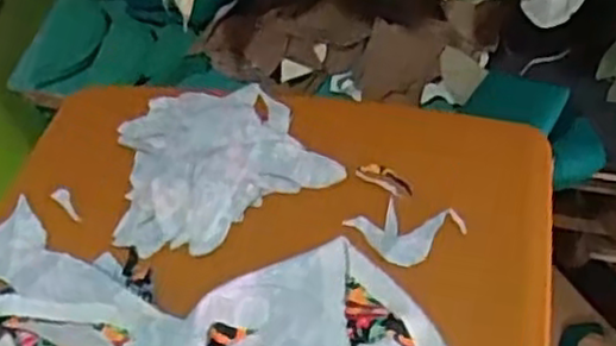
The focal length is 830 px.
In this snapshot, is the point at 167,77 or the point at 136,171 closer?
the point at 136,171

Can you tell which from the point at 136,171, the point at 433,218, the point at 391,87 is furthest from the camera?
the point at 391,87

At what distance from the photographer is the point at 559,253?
124.7 cm

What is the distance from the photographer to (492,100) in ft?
2.616

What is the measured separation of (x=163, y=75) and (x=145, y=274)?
1.061 feet

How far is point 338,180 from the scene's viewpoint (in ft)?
2.432

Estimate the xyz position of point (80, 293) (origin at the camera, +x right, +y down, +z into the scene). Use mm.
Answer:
(-178, 95, 716)

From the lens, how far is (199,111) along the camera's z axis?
0.810m

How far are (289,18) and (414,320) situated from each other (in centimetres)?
44.9

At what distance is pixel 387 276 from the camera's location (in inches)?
26.39

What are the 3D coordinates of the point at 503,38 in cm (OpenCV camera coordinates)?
(21.3, -14.7, 88.5)

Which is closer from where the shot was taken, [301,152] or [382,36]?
[301,152]

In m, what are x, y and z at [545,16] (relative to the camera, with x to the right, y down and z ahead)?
(0.209, -0.139, 0.710)

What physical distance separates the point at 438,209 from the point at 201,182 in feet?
0.688

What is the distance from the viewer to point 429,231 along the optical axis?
695 mm

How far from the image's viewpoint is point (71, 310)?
704mm

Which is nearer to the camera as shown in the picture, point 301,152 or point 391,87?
point 301,152

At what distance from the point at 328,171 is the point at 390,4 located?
308 mm

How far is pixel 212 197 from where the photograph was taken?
2.449 ft

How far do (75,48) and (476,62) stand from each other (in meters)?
0.483

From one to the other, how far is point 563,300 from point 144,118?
2.756 feet

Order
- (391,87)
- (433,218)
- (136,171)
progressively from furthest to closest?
(391,87), (136,171), (433,218)

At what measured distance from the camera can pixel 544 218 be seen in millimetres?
720
